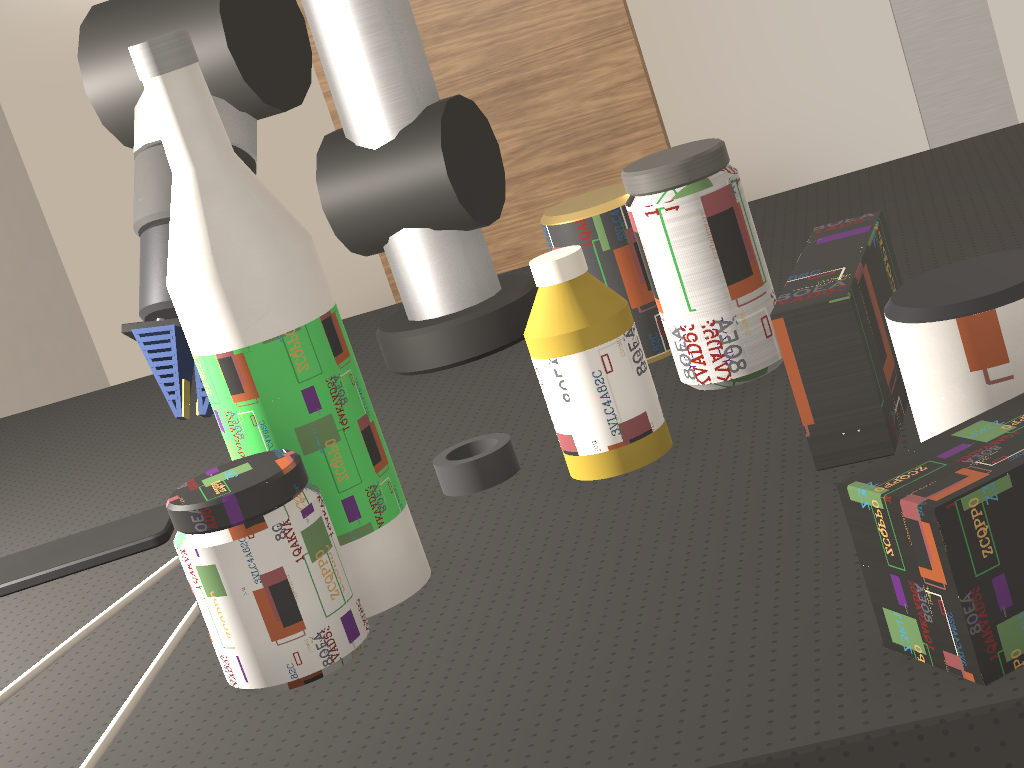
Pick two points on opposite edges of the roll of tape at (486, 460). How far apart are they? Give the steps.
Actual size ≈ 4.7 cm
Edges: (438, 478), (514, 451)
Size in pixels = √((514 − 438)² + (478 − 451)²) = 81 px
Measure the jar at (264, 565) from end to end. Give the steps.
Actual size ≈ 11.3 cm
Edges: (226, 463), (308, 682)
Size in pixels = √((308 − 226)² + (682 − 463)²) = 234 px
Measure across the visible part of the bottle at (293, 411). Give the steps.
Actual size ≈ 30.2 cm
Edges: (157, 37), (368, 617)
Size in pixels = √((368 − 157)² + (617 − 37)²) = 617 px
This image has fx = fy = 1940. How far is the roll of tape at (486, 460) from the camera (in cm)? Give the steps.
Distance = focal length × actual size ÷ size in pixels = 1940 × 4.7 ÷ 81 = 112.6 cm
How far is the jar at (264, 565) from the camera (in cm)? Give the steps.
Distance = focal length × actual size ÷ size in pixels = 1940 × 11.3 ÷ 234 = 93.7 cm
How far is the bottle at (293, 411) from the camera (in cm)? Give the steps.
Distance = focal length × actual size ÷ size in pixels = 1940 × 30.2 ÷ 617 = 95.0 cm
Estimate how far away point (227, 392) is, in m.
0.950
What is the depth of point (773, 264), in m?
1.427
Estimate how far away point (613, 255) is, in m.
1.247
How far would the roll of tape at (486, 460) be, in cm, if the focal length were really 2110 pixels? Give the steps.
Distance = focal length × actual size ÷ size in pixels = 2110 × 4.7 ÷ 81 = 122.4 cm
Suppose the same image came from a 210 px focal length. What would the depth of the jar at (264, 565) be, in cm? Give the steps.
Distance = focal length × actual size ÷ size in pixels = 210 × 11.3 ÷ 234 = 10.1 cm
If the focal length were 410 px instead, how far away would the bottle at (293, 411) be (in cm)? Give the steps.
Distance = focal length × actual size ÷ size in pixels = 410 × 30.2 ÷ 617 = 20.1 cm
